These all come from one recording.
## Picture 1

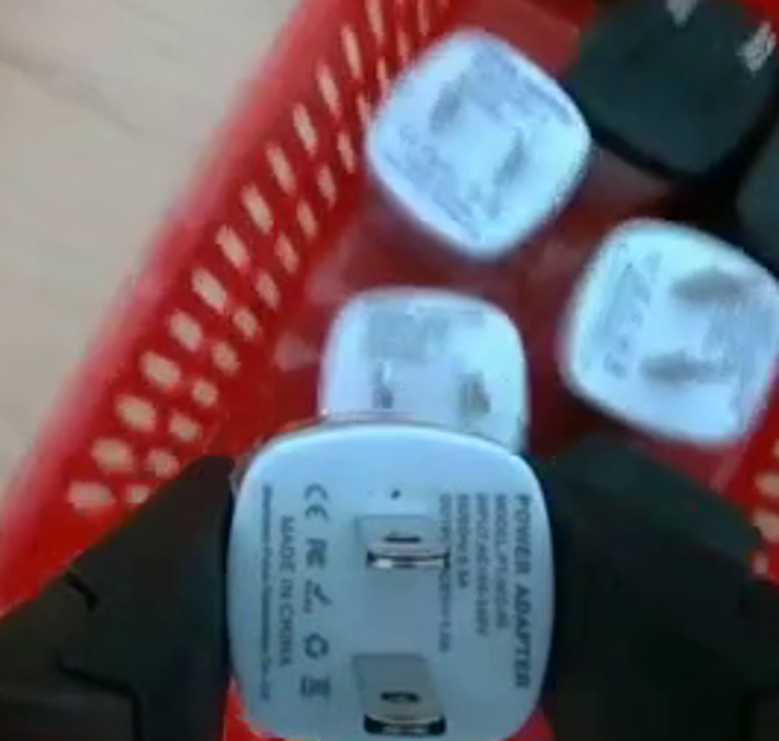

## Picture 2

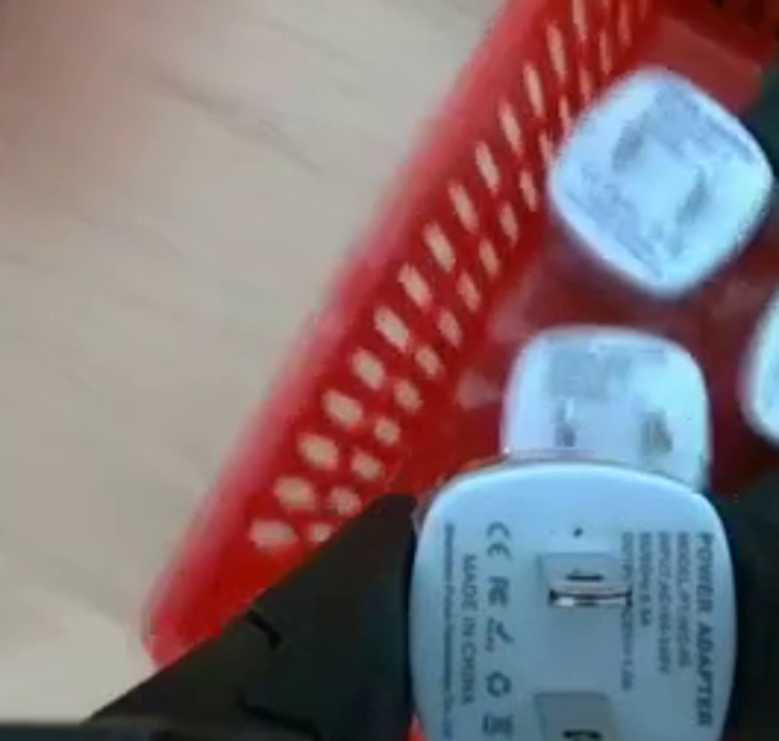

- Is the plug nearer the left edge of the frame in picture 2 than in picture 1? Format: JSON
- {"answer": "no"}
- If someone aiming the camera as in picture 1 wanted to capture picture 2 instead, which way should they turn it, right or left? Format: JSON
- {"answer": "left"}
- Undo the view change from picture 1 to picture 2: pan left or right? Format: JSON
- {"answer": "right"}
